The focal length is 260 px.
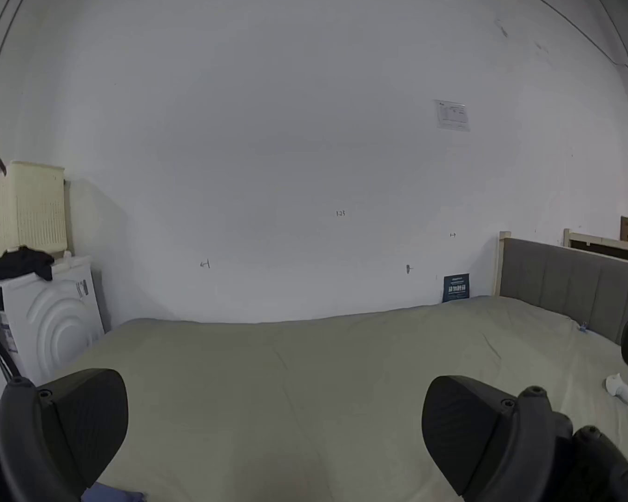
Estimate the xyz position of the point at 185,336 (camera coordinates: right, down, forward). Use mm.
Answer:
(-511, 351, 942)

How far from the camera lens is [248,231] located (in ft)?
3.791

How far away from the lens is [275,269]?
118.9cm

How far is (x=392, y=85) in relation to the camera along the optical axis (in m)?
1.141

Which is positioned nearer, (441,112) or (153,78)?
(153,78)

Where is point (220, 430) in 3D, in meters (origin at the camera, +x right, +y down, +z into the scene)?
(-0.199, 0.409, 0.481)

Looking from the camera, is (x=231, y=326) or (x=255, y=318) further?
(x=255, y=318)

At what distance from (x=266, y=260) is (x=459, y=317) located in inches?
35.88

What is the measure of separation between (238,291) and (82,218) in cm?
96.6

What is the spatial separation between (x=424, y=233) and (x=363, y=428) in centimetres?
99.6

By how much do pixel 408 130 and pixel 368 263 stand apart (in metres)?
0.689

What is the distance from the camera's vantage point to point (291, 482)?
0.359 metres

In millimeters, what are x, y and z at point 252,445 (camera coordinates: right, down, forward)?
(-116, 410, 447)

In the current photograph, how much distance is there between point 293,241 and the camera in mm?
1184

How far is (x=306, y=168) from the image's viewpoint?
1.151 m

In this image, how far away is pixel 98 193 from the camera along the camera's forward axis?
1034mm

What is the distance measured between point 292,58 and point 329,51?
0.635ft

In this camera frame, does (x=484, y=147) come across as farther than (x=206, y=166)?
Yes

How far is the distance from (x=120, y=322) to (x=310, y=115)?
1455 mm

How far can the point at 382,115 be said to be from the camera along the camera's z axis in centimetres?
115.8

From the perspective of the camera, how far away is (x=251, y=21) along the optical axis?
1001 mm
